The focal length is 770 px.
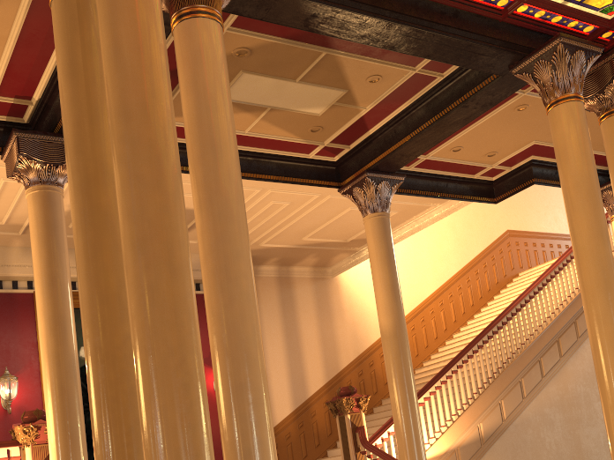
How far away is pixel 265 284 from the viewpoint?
15.1m

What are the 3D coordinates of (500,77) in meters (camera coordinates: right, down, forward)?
(2.00, -1.56, 8.36)

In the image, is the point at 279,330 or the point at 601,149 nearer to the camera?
the point at 601,149

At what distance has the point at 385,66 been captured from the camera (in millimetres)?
8432

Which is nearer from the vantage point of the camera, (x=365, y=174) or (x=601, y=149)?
(x=365, y=174)

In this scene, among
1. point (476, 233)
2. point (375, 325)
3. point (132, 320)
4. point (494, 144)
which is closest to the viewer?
point (132, 320)

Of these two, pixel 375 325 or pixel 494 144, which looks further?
pixel 375 325

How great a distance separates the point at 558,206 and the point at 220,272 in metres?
17.3

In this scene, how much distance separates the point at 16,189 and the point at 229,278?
6199mm

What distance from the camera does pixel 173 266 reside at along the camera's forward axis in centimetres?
395

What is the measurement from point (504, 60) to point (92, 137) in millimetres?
4633

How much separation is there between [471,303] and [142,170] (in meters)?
14.7

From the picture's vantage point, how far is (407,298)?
55.5ft

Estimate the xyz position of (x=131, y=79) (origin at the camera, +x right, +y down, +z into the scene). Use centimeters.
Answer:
(-92, -76, 424)

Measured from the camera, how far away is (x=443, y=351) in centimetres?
1636

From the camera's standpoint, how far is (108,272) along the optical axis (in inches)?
183

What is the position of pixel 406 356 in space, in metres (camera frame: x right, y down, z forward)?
(1.29, 1.61, 9.70)

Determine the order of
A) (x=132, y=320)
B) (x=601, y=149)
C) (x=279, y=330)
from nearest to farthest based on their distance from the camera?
1. (x=132, y=320)
2. (x=601, y=149)
3. (x=279, y=330)

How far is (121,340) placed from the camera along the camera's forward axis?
4.53m

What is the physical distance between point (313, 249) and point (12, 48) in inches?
320

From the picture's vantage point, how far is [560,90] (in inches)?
307

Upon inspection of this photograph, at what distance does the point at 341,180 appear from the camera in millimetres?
10658

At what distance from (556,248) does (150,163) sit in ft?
57.9
